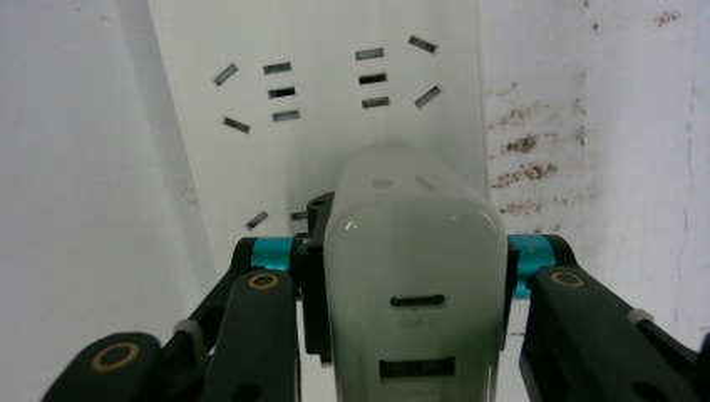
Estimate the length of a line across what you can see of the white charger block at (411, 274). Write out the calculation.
Actual span ~ 3.2 cm
Opposite edges: (325, 274), (506, 274)
Span in pixels = 506 - 325 = 181 px
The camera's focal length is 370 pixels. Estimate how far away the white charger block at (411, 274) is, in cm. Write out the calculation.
Depth = focal length * actual span / span in pixels = 370 * 3.2 / 181 = 6.5 cm
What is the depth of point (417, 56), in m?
0.097
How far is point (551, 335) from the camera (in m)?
0.063
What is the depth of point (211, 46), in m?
0.097
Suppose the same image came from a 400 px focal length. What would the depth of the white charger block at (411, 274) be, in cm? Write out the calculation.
Depth = focal length * actual span / span in pixels = 400 * 3.2 / 181 = 7.1 cm
